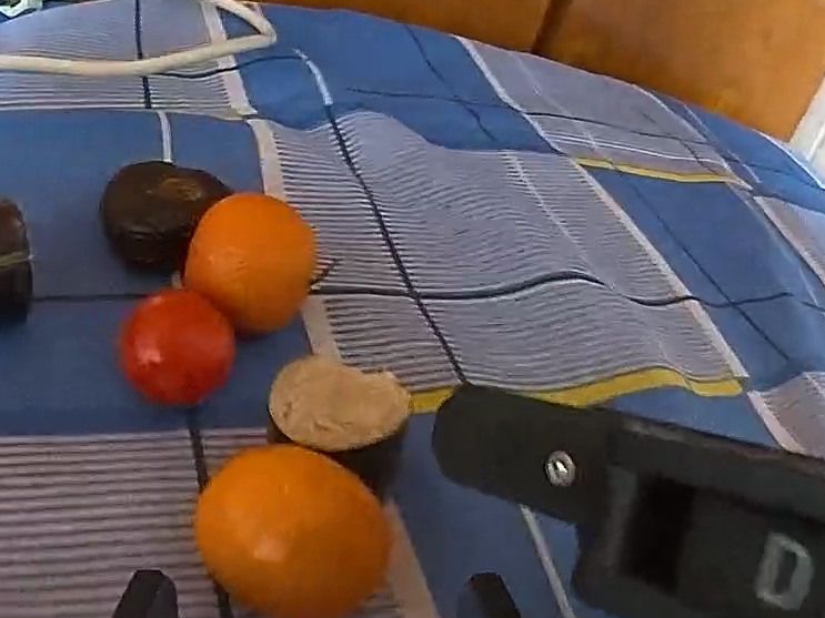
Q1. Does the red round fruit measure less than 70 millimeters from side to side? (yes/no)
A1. Yes.

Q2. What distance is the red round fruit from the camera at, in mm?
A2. 157

